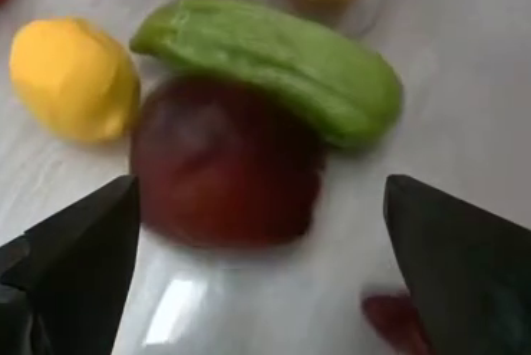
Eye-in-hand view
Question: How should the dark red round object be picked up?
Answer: Grip it gently around its sides, without disturbing the items touching it.

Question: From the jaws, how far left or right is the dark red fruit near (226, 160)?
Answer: left by 0.008 m

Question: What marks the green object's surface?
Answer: Lengthwise ridges

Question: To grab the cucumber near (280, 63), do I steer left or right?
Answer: right

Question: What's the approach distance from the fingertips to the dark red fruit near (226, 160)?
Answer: about 0.043 m

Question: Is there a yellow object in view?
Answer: Yes, there is.

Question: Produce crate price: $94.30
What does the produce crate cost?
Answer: $94.30

